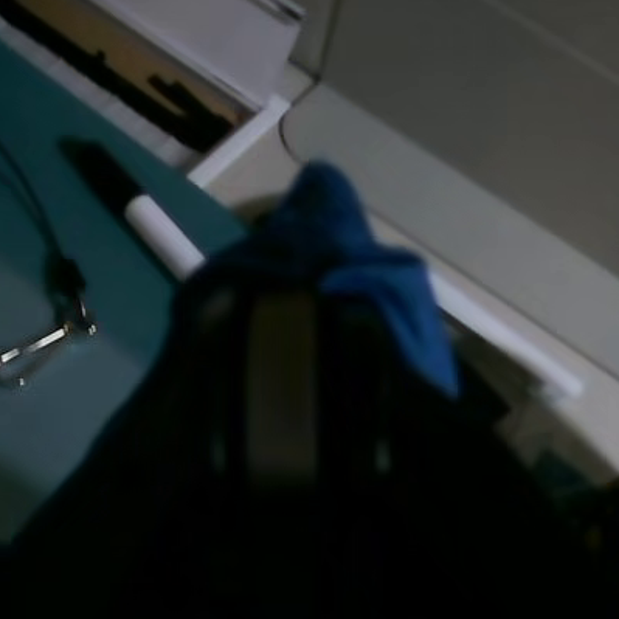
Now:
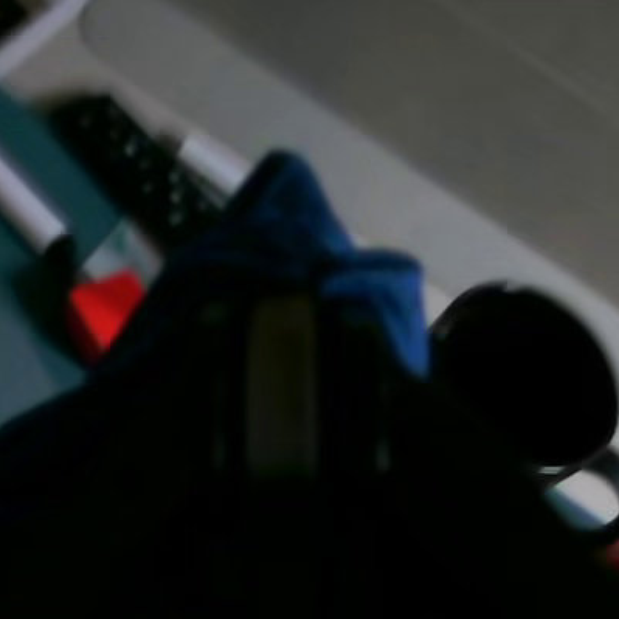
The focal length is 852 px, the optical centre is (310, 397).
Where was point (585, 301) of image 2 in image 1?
out of view
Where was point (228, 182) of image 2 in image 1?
[425, 288]
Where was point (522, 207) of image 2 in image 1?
out of view
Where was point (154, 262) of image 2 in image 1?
hidden
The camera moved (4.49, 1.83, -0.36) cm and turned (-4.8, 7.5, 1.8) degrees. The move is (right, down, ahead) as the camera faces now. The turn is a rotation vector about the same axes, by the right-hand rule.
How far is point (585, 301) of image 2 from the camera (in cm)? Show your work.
Same point in image 1: out of view, so can't triangulate
Depth ≈ 51.6 cm
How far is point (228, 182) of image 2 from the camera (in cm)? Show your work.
Same point in image 1: (425, 288)
Lens distortion: small
Without the rotation = (425, 288) rotated by (4.8, -7.5, -1.8) degrees = (309, 214)
Shift in x = 309 - 228 = 81 px
Pixels from centre = 309 - 310 = -1 px
Depth = (focal length · move right - pixels from centre · move ahead) / shift = (852 · 4.49 - (-1) · (-0.36)) / 81 = (3825.48 - 0.36) / 81 = 3825.12 / 81 = 47.2 cm
